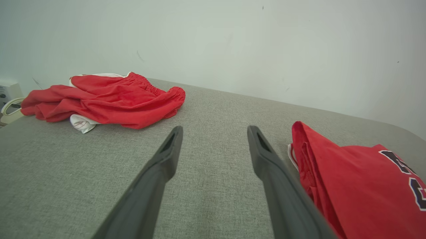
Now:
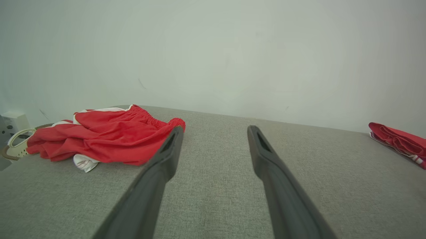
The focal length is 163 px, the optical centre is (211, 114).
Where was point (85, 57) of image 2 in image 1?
[80, 23]
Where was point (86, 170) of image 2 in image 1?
[83, 131]
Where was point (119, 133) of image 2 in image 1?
[117, 97]
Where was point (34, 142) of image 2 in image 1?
[29, 103]
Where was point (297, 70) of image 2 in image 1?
[301, 50]
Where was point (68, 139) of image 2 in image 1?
[64, 99]
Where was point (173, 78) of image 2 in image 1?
[173, 50]
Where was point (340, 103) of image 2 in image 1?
[341, 87]
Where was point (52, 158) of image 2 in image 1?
[47, 118]
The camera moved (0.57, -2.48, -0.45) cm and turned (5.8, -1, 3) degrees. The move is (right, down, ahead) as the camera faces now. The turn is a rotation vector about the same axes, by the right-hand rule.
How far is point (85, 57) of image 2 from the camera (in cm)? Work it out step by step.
Match in image 1: (80, 23)
Lens distortion: too large to triangulate
Depth ~ 57.3 cm
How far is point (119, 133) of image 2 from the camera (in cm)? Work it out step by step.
Match in image 1: (117, 97)
Lens distortion: small
Corrected for the turn = (117, 97) rotated by (-5.8, 1, -3) degrees = (121, 118)
Parallax in y = 118 - 133 = -15 px
Pixels from centre = 118 - 114 = 4 px
Depth = (focal length * move down - pixels from centre * move ahead) / parallax = (163 * (-2.48) - 4 * (-0.45)) / (-15) = (-404.24 - (-1.8)) / (-15) = -402.44 / (-15) = 26.8 cm
